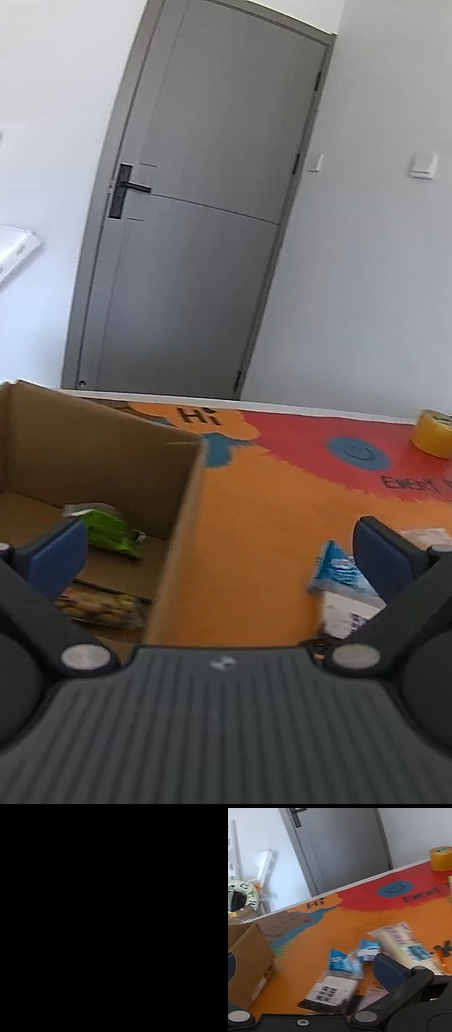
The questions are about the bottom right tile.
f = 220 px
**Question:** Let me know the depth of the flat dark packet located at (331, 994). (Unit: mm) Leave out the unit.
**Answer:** 259

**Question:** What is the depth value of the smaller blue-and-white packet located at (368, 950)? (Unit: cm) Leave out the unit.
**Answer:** 32.2

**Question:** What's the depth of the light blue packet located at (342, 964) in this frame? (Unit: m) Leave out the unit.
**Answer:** 0.310

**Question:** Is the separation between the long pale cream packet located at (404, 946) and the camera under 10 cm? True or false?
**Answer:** False

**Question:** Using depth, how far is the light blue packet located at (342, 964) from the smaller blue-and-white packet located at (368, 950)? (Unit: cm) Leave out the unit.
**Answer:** 4.4

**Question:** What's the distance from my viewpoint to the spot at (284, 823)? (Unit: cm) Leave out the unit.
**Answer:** 173.2

